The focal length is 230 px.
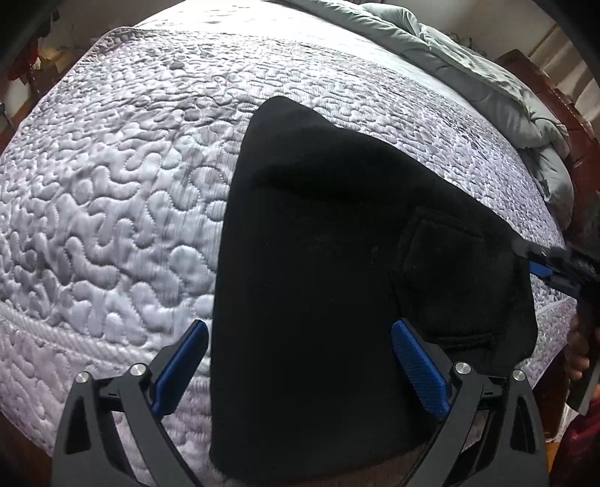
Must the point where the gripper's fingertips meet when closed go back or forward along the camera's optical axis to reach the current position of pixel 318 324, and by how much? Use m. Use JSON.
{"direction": "back", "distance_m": 0.021}

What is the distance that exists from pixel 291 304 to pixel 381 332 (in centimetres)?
5.2

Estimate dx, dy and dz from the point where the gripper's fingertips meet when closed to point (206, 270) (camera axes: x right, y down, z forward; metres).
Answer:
(-0.059, -0.025, 0.006)

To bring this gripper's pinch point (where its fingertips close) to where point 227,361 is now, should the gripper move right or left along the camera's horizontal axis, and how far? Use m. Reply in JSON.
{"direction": "left", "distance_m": 0.033}

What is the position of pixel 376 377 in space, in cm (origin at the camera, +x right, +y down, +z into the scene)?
(4.0, 6.3, 10.3)

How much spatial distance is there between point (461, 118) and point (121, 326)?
75.7 cm

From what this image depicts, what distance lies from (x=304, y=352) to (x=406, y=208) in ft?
0.347

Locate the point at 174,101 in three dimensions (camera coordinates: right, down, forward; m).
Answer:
(-0.132, -0.162, 0.177)

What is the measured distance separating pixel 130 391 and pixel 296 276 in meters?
0.090

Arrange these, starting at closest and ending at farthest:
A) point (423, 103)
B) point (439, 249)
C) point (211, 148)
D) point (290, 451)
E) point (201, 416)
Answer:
point (290, 451) → point (201, 416) → point (439, 249) → point (211, 148) → point (423, 103)

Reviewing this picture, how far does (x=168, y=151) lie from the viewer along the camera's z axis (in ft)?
0.508

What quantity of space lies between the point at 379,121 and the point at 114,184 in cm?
30.7

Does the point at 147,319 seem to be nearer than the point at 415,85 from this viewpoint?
Yes

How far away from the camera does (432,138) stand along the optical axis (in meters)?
0.287

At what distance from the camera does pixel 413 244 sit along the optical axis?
5.15 inches

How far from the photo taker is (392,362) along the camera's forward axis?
106mm

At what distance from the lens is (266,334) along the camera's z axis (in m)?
0.103

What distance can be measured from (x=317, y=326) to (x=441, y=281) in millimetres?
90

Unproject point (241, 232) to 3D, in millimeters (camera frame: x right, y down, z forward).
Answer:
(-30, -12, 117)

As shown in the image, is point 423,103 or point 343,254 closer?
point 343,254

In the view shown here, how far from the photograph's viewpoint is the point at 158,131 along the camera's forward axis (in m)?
0.159

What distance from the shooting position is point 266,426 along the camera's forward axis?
0.277 feet

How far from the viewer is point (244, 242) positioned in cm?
11.5

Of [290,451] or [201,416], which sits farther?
[201,416]

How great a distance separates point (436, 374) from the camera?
2.50 inches

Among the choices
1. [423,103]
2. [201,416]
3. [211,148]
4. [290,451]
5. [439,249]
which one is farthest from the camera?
[423,103]

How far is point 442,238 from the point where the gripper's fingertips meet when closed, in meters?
0.106
